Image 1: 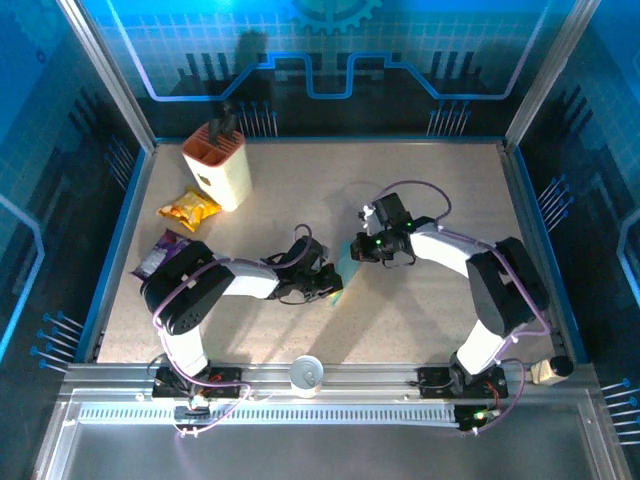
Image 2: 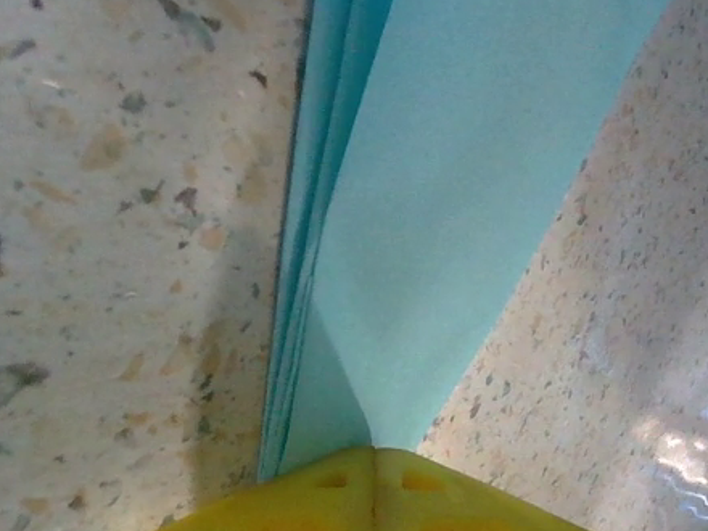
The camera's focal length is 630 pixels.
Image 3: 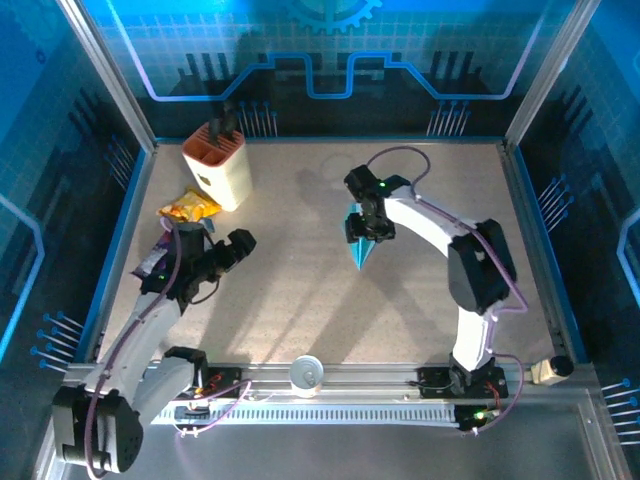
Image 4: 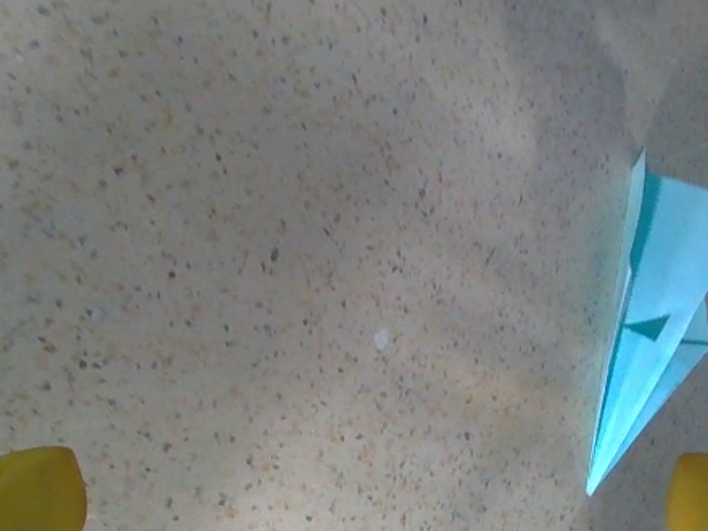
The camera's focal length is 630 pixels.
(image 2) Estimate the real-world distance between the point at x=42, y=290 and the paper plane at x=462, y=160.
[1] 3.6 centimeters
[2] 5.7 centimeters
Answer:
2
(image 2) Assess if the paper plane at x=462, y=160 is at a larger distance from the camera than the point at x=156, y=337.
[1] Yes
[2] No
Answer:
1
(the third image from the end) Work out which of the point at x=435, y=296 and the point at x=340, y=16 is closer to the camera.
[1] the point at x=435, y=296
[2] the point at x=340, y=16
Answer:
2
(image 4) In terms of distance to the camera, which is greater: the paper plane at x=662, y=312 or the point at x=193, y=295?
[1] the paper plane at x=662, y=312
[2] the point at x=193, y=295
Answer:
1
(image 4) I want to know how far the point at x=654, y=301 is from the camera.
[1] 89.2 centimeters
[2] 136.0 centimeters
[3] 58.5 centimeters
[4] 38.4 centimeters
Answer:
4
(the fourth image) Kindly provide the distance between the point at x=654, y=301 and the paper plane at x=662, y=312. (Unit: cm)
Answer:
0.8 centimeters
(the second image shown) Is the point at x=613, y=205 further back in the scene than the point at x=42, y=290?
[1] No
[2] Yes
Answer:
2
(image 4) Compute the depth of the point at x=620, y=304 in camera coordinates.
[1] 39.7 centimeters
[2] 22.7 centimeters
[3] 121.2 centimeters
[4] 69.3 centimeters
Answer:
1
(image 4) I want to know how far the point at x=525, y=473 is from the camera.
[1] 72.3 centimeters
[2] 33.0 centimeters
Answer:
2
